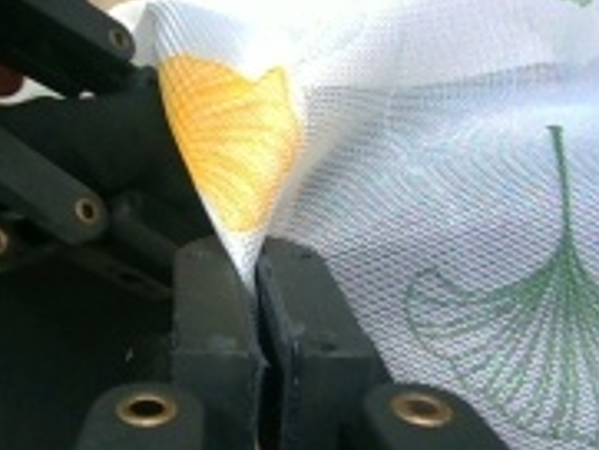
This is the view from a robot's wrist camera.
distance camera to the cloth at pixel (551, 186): 216 millimetres
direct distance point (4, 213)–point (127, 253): 29 millimetres
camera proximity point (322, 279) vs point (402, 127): point (322, 279)
